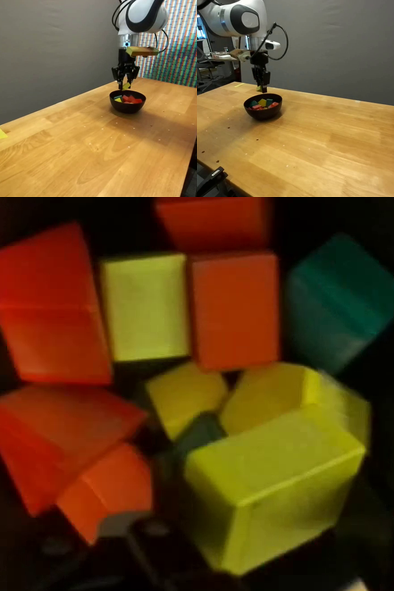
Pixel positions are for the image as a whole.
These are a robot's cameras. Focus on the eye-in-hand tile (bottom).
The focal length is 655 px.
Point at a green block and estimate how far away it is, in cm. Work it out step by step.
Position in the image: (346, 300)
Edge pixels: (293, 345), (377, 260)
Apparent span = √((377 - 293)² + (345 - 260)²) = 120 px
Actual span ≈ 3.7 cm
Distance = focal length · actual span / apparent span = 655 · 3.7 / 120 = 20.2 cm
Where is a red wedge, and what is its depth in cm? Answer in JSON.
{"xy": [55, 430], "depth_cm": 21.9}
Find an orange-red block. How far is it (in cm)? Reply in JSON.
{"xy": [114, 485], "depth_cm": 21.5}
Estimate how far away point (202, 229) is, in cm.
20.6
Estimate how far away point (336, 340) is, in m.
0.214
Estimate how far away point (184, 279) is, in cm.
20.9
